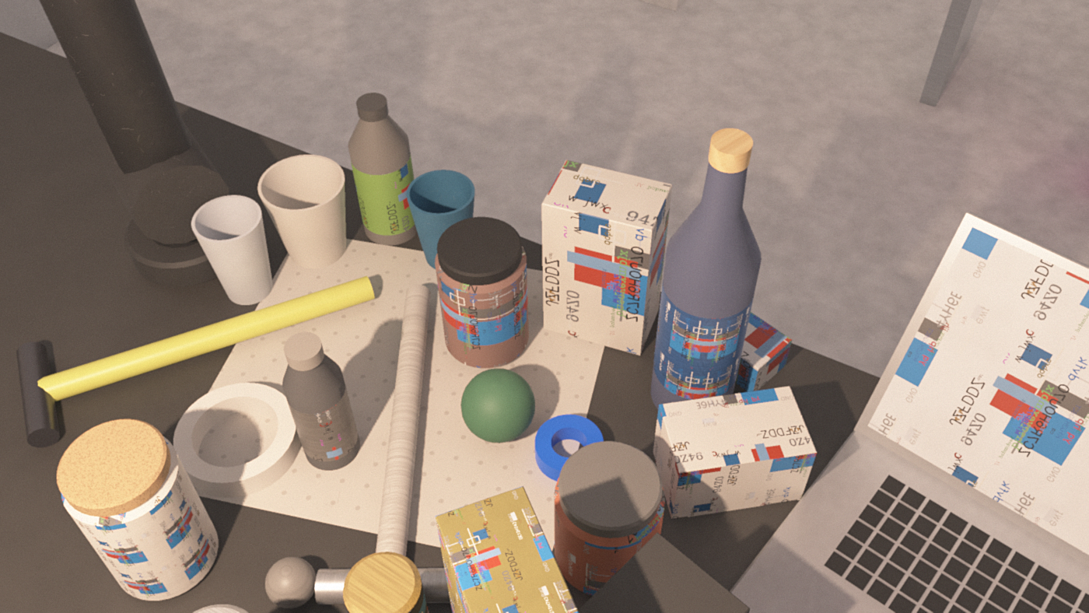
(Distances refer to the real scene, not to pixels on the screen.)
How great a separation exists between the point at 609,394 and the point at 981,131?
203.6 cm

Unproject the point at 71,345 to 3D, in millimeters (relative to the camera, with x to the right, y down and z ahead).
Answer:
(-468, 38, 999)

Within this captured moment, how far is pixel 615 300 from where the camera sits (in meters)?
0.94

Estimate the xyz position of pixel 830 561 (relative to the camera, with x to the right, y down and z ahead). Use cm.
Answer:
(23.2, 20.7, 82.1)

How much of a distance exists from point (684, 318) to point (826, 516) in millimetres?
208

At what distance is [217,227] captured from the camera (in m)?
1.01

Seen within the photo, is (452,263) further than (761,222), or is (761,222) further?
(761,222)

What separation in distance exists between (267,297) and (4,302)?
0.27 meters

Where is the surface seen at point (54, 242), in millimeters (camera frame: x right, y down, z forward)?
(-532, -70, 1096)

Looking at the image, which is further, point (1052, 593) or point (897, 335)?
point (897, 335)

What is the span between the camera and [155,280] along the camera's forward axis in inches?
41.13

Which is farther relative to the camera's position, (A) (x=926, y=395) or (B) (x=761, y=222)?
(B) (x=761, y=222)

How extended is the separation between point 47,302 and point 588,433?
0.58 m

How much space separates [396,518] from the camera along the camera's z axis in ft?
2.75

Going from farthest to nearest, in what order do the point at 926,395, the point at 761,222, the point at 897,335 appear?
the point at 761,222
the point at 897,335
the point at 926,395

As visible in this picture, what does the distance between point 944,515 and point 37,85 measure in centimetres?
116.9

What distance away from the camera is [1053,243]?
91.63 inches

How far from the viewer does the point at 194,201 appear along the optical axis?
39.03 inches

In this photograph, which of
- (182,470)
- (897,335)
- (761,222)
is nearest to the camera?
(182,470)

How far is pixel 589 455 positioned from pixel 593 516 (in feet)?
0.17

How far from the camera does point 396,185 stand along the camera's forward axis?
3.379 ft

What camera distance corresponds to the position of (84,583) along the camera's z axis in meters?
0.83

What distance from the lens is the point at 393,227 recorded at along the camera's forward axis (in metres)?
1.07
